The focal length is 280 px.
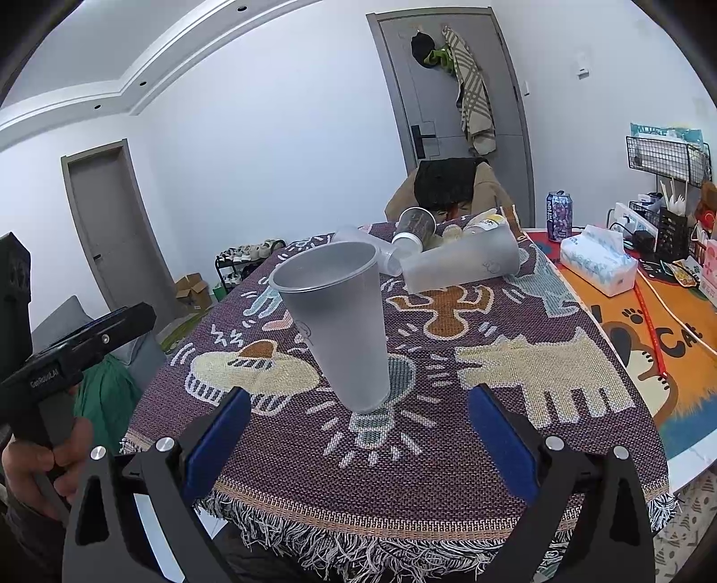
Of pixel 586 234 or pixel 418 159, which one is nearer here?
pixel 586 234

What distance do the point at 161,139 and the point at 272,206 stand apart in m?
1.476

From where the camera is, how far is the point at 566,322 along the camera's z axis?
0.930ft

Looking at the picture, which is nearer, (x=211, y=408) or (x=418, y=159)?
(x=211, y=408)

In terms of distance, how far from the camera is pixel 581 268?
1.163 feet

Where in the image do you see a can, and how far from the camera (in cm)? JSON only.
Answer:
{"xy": [559, 215], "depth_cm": 46.5}

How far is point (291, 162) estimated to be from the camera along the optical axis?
179.5cm

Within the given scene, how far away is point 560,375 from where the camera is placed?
22.5cm

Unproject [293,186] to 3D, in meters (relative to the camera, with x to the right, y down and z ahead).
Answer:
(-0.488, -0.913, 1.898)

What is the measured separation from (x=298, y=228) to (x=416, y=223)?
1.696 metres

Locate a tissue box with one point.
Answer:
[598,264]

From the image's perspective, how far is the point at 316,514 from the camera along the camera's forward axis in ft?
0.579

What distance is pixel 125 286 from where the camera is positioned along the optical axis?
192.6 cm

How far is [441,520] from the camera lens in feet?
0.498

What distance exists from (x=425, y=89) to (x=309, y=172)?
1.026 metres

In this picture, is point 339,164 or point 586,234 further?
point 339,164

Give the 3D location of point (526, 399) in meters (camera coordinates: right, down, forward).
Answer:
(0.162, 0.089, 0.219)

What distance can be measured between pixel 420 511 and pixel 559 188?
5.575ft

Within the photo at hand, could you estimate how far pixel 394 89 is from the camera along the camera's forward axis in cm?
138.7
